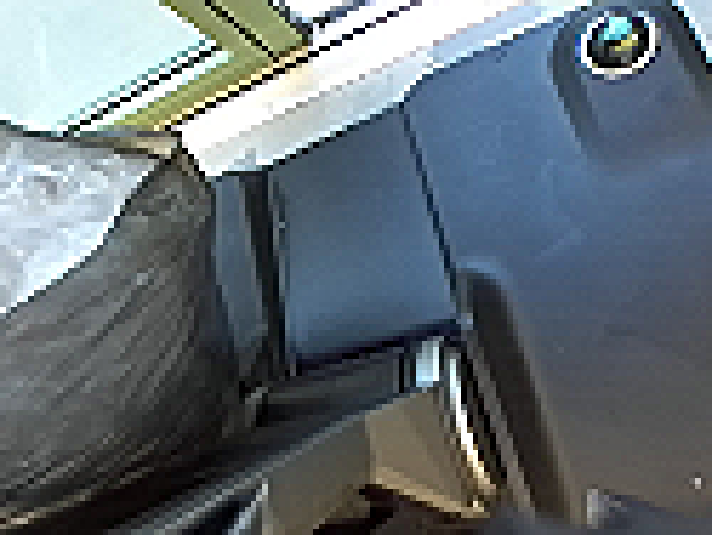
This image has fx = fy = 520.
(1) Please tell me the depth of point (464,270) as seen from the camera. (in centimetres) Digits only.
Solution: 42.5
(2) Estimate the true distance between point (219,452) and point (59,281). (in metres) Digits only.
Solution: 0.156
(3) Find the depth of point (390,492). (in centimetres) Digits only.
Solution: 27.1
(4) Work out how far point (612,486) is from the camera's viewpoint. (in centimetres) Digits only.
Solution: 34.6
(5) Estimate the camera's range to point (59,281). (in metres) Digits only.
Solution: 0.237
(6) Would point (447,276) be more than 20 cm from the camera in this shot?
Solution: Yep.
